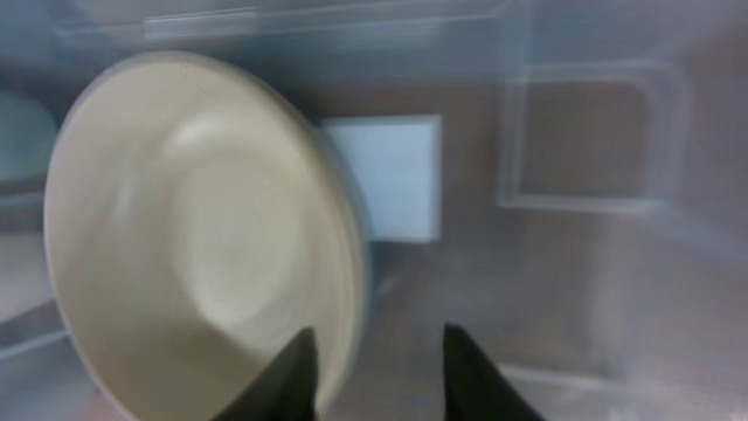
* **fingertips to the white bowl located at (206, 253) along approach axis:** 5.6 inches
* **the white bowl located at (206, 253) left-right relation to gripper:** Left
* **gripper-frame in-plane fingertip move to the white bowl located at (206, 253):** Left 4.3 inches; down 2.3 inches
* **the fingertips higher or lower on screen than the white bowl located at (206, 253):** Lower
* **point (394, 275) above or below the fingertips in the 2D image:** Above
